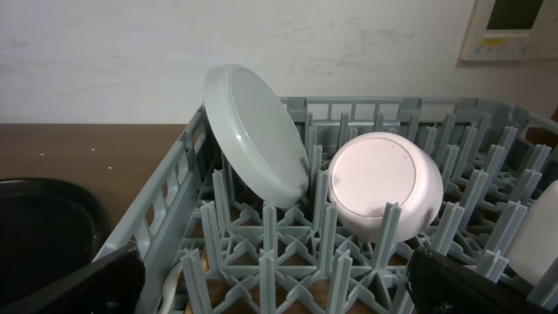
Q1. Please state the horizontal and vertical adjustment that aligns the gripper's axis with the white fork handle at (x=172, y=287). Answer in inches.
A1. left: 3.7 inches, down: 5.6 inches

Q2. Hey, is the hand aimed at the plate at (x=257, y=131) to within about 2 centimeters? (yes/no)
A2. no

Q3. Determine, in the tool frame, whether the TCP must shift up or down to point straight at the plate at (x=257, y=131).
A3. down

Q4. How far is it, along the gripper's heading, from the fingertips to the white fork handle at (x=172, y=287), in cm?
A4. 11.0 centimeters

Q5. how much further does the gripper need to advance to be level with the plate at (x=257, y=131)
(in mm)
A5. 200 millimeters

